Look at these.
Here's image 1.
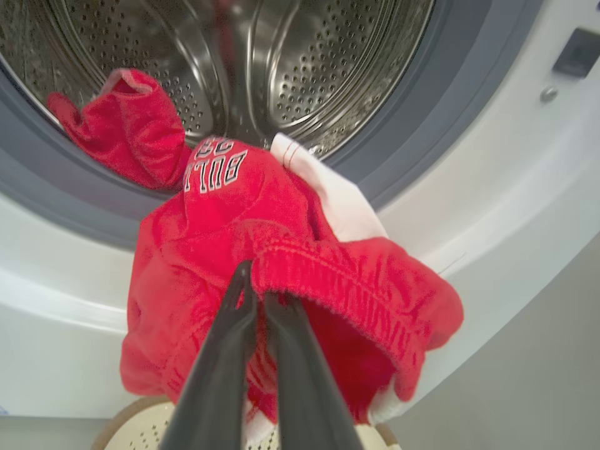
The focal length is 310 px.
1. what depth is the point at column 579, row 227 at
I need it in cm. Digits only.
20.9
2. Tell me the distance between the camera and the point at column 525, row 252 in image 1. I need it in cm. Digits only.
22.1
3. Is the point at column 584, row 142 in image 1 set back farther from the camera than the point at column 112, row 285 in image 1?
no
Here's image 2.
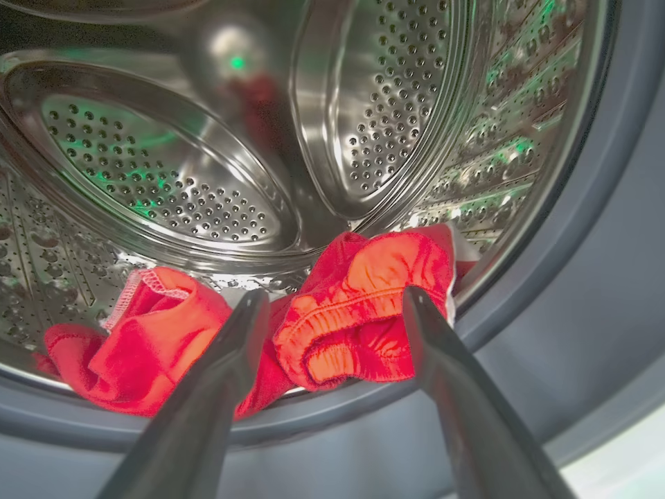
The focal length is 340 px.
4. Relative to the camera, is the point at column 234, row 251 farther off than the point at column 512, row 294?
yes
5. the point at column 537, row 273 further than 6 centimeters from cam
yes
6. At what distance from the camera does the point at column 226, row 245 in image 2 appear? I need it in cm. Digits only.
42.8
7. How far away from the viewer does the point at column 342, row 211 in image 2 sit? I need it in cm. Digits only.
43.0
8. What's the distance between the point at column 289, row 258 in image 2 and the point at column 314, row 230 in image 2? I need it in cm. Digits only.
4.9
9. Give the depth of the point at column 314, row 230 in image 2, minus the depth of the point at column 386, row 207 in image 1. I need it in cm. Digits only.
22.1
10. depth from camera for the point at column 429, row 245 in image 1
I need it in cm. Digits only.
23.5
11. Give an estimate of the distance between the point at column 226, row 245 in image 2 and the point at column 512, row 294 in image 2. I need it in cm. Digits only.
35.6
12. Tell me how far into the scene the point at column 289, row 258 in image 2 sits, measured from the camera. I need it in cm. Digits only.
44.3
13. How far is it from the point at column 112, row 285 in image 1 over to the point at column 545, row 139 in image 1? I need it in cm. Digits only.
31.7
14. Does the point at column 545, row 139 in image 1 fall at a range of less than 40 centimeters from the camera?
yes
